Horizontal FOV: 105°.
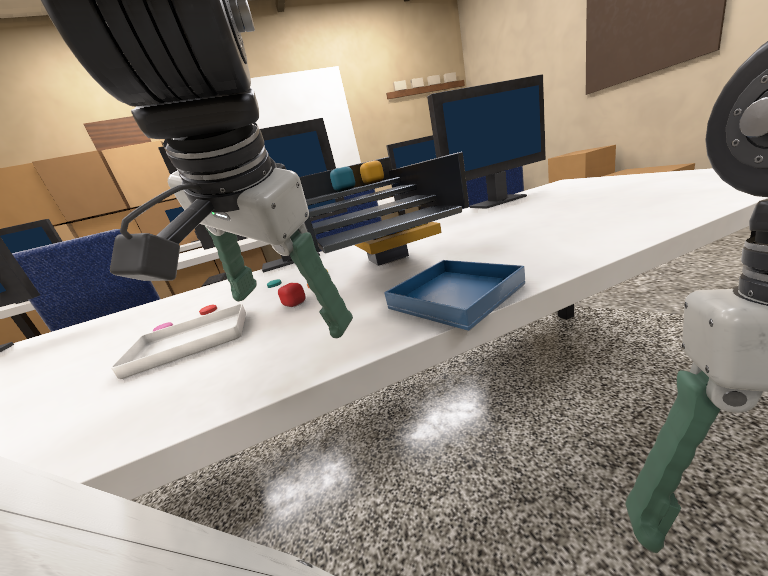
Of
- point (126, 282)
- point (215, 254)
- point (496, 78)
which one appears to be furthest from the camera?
point (496, 78)

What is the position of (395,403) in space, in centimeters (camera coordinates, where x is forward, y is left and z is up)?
(139.2, -5.4, -53.9)

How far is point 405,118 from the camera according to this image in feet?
14.57

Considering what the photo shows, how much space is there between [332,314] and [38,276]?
5.858 ft

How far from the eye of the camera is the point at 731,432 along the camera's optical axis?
942 millimetres

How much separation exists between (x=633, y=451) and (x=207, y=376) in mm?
1243

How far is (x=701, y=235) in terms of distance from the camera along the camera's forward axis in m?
0.61

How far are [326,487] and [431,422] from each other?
0.47 metres

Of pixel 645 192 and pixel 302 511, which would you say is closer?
pixel 645 192

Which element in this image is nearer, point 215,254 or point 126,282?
point 126,282

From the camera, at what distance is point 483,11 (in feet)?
12.86

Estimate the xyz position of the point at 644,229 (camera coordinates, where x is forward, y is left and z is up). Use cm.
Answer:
(65.3, -57.0, 12.8)

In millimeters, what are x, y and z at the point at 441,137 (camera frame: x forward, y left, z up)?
(1177, -227, 593)

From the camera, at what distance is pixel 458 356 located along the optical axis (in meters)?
1.61

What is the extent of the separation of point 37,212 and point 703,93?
630.0 centimetres

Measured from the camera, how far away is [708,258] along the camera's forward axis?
6.492ft

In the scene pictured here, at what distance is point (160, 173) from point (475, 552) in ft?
14.43

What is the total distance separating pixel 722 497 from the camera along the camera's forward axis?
797mm

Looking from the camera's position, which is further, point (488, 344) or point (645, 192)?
point (488, 344)

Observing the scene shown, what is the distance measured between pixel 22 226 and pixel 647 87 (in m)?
4.90

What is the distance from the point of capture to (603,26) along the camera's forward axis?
275.3 cm

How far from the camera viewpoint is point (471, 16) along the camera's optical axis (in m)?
4.12

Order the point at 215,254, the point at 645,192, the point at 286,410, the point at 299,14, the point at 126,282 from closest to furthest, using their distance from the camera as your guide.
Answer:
the point at 286,410, the point at 645,192, the point at 126,282, the point at 215,254, the point at 299,14
